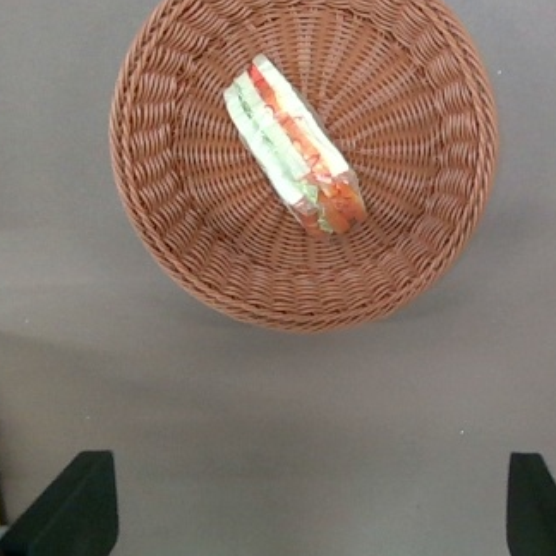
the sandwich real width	0.05 meters.
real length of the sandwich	0.15 meters.
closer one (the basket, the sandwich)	The sandwich.
